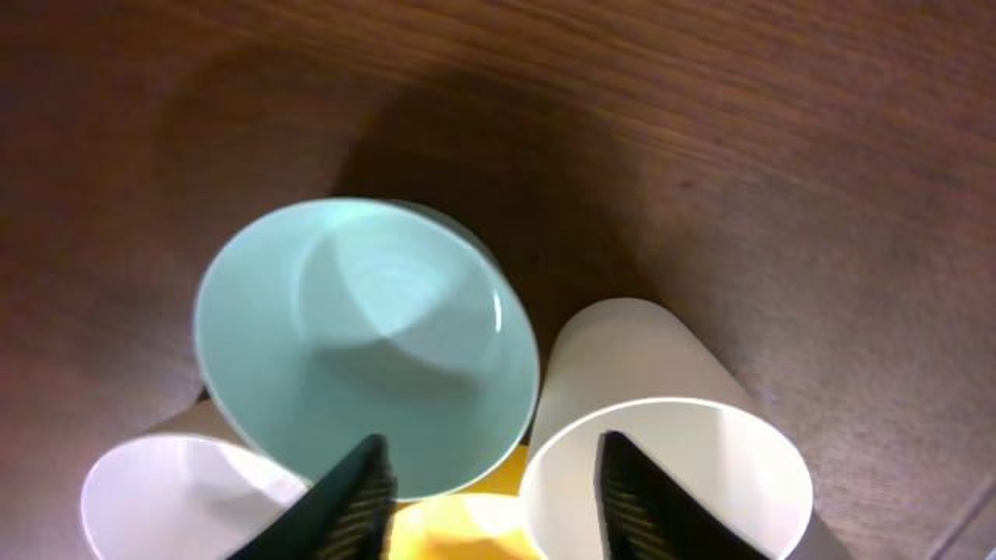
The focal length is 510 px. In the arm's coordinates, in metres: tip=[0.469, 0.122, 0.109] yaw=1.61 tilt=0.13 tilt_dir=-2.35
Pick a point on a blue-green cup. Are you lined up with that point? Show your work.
Blue-green cup: pixel (364, 339)
Spot straight below the gripper: (525, 261)
Gap right in the picture ≈ -0.070 m
Gap up in the picture ≈ -0.039 m
Picture right, in the arm's axes = (cos(yaw), sin(yaw)) = (cos(1.61), sin(1.61)) = (-0.039, 0.999)
Picture up, in the arm's axes = (-sin(yaw), cos(yaw)) = (-0.999, -0.039)
Move = gap right × picture right + gap up × picture up = -0.070 × (-0.039, 0.999) + (-0.039) × (-0.999, -0.039) = (0.042, -0.068) m
Target = tip + move = (0.469, 0.122) + (0.042, -0.068) = (0.511, 0.054) m
Distance to move = √(0.042² + (-0.068)²) = 0.080 m
Lined up (within 0.02 m)? 0.080 ≥ 0.02, so no
